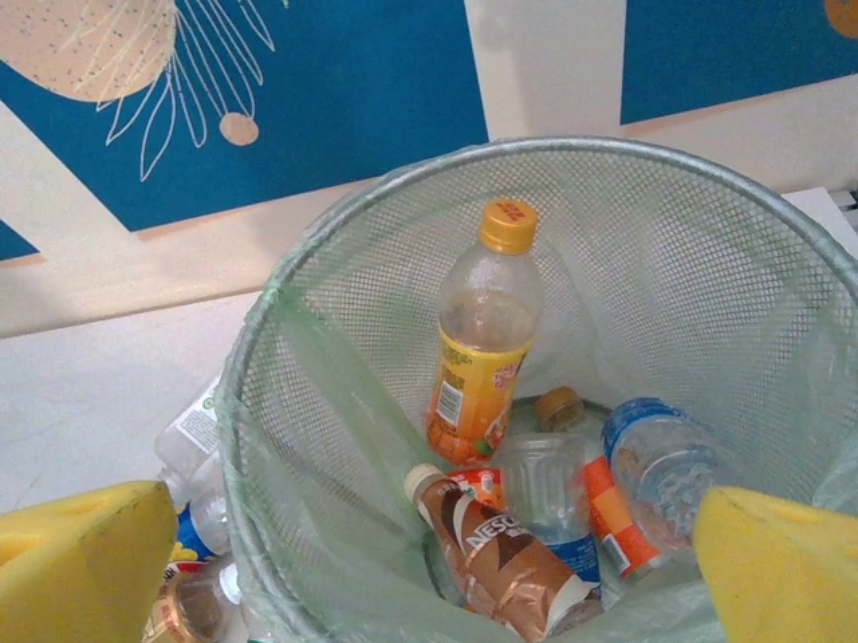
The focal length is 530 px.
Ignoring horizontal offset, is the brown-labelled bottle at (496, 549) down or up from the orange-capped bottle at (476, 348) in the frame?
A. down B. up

A

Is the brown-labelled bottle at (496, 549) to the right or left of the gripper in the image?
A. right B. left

A

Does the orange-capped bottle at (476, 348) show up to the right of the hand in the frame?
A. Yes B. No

A

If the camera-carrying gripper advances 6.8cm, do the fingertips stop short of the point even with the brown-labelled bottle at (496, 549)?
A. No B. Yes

B

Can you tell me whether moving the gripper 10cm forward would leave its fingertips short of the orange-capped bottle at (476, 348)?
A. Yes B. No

A

